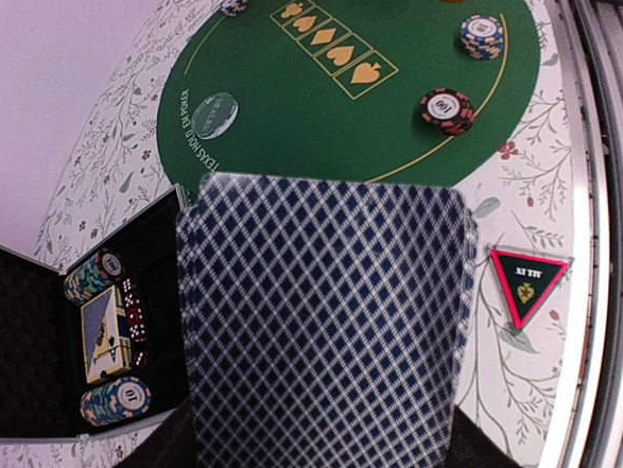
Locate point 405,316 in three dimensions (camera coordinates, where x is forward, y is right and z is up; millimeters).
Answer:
(68, 19, -16)

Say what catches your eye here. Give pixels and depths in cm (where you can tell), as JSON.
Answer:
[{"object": "black red-edged triangle", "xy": [528, 283], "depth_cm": 22.2}, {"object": "clear-white disc", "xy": [214, 113]}]

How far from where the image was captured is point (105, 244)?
0.36 metres

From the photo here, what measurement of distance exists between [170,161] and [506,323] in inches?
15.00

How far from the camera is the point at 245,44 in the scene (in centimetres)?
42.9

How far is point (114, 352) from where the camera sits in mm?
304

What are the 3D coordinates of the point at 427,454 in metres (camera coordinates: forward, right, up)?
(0.067, 0.025, -0.049)

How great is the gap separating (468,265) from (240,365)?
51mm

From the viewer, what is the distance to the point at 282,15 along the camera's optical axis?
0.42m

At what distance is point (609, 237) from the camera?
0.22 m

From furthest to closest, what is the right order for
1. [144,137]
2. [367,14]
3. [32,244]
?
[32,244] > [144,137] > [367,14]

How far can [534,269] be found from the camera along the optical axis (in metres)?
0.22

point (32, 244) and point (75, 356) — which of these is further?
point (32, 244)

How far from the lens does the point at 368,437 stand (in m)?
0.07

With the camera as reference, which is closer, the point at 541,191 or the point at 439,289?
the point at 439,289

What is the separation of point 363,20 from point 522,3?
0.614ft

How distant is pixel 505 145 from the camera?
26.1 centimetres

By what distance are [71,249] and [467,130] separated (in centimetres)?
50.7
